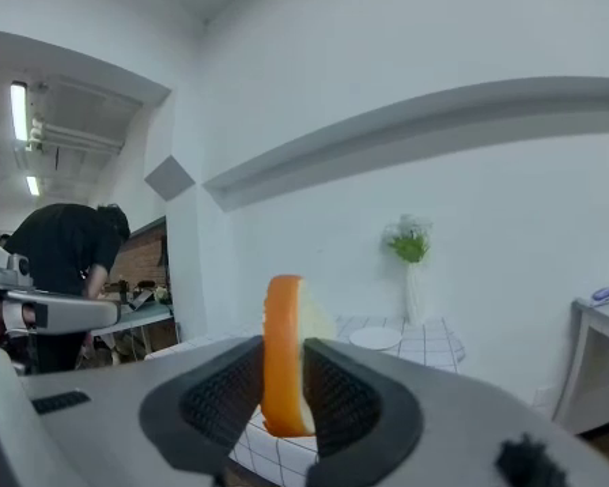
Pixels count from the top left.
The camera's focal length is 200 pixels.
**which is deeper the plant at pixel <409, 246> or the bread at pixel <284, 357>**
plant

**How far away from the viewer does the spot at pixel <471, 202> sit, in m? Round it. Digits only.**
0.58

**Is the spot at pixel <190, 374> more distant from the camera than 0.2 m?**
Nope

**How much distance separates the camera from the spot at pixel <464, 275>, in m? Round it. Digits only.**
0.60

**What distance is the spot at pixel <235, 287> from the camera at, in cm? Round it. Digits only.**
107

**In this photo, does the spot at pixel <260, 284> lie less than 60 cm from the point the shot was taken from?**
Nope

